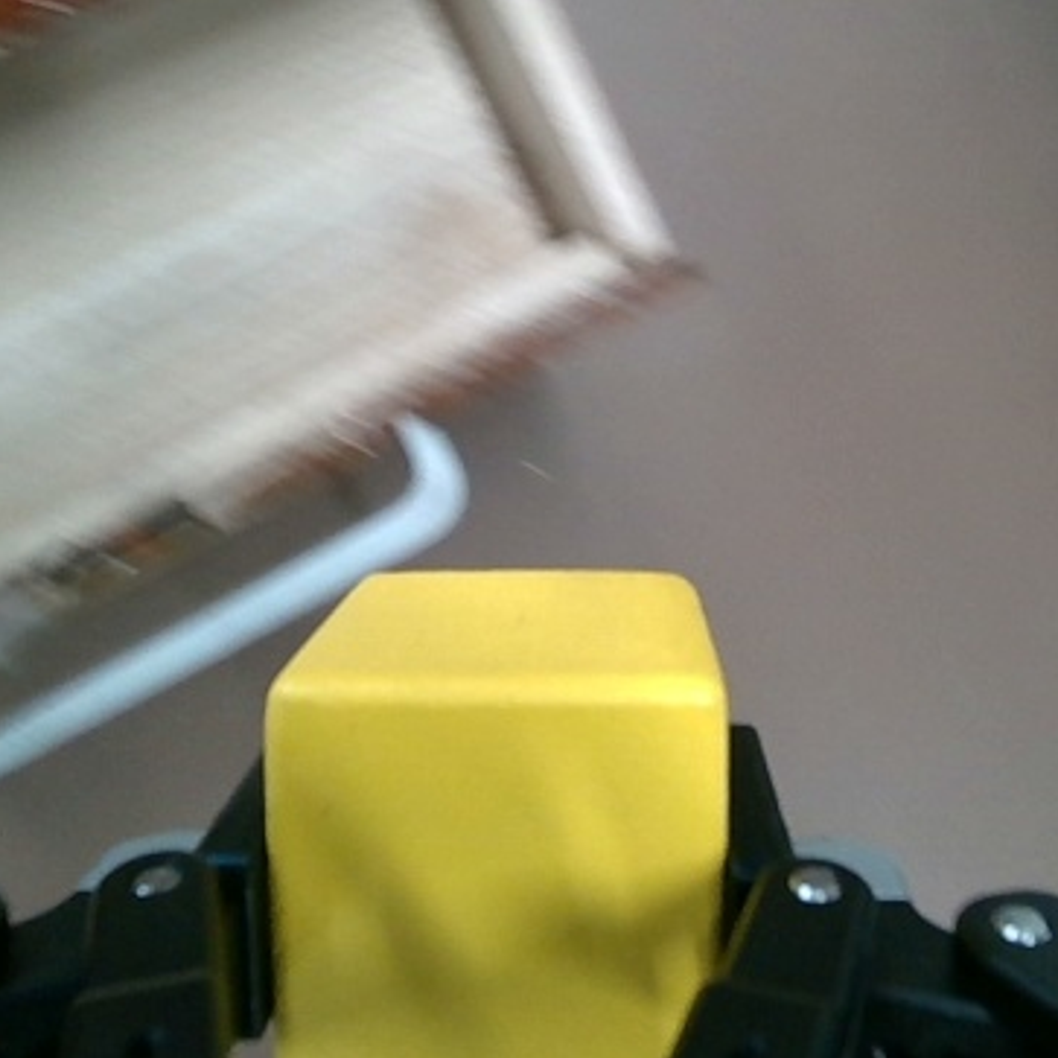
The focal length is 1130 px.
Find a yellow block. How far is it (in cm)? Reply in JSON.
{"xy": [496, 747], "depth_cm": 12.1}
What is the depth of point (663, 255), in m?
0.309
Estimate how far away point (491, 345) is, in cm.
30.4
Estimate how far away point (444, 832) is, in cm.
12.1
